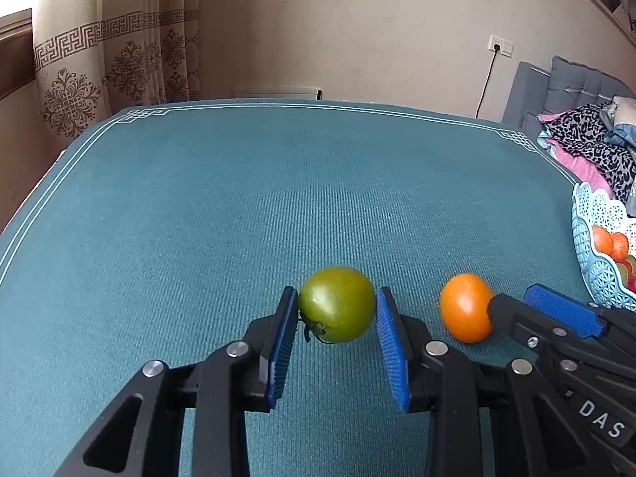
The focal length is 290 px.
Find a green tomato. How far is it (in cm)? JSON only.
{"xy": [337, 303], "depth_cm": 11.3}
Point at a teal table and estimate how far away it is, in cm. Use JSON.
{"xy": [245, 208], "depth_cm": 22.3}
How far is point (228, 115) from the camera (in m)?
0.354
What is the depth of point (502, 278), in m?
0.203
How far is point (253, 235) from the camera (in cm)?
20.4
